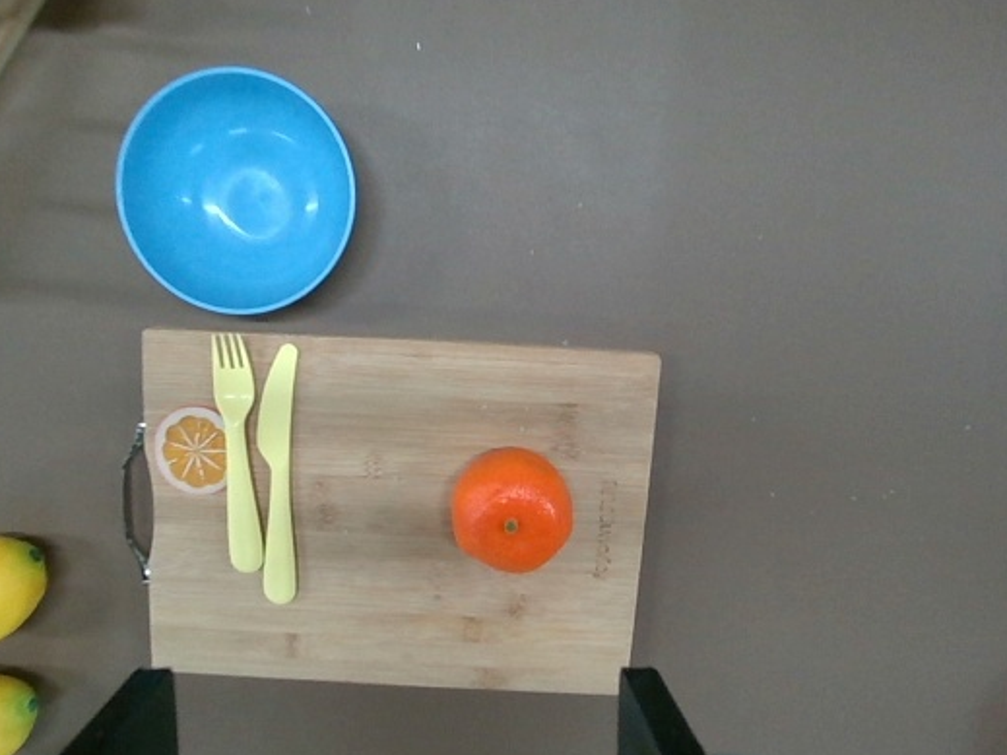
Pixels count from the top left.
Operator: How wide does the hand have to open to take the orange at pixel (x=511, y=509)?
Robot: About 7.2 centimeters.
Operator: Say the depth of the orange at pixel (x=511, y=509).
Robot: 43.7 centimeters from the camera.
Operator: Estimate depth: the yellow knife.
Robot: Roughly 47.9 centimeters.
